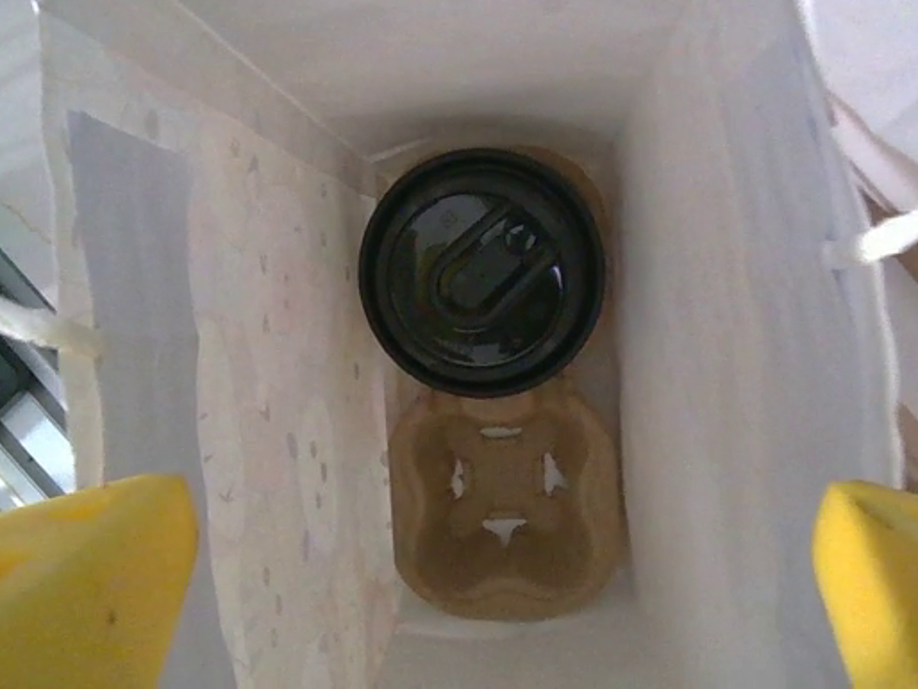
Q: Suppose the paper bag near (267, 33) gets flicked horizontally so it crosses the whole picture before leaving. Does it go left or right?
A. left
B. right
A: B
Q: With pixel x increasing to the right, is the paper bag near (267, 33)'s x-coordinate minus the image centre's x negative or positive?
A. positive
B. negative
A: B
